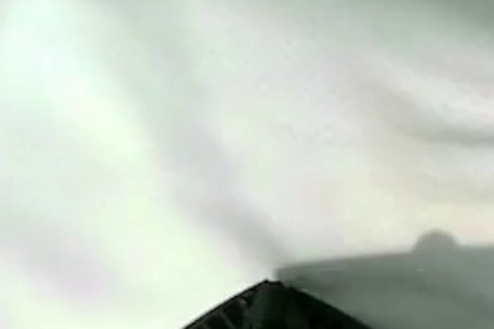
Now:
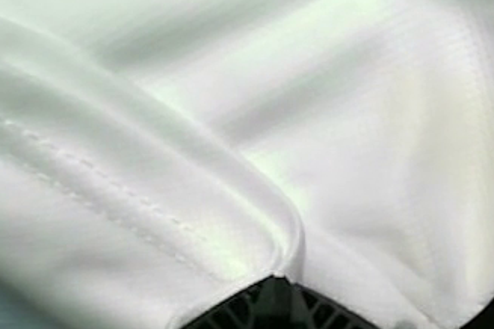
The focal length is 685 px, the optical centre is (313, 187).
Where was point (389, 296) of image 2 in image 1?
out of view
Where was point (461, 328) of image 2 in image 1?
out of view
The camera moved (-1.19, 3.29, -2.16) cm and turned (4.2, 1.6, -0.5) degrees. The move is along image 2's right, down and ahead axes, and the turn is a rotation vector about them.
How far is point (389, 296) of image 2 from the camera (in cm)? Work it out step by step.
In image 1: out of view, so can't triangulate
Estimated depth ≈ 15.4 cm
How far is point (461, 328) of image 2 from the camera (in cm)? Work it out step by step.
In image 1: out of view, so can't triangulate
Estimated depth ≈ 16.5 cm
